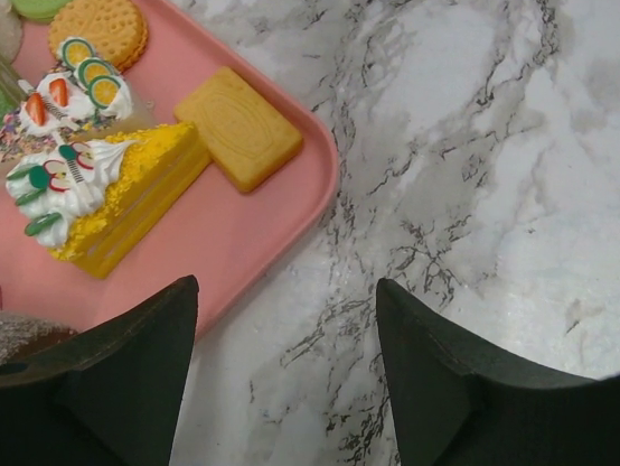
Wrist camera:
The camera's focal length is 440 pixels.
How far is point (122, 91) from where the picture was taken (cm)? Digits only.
17.2
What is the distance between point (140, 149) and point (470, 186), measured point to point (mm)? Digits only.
138
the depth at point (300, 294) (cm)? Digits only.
18.1
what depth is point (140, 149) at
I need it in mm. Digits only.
168
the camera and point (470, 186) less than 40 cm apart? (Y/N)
Y
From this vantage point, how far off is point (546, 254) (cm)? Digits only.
18.1
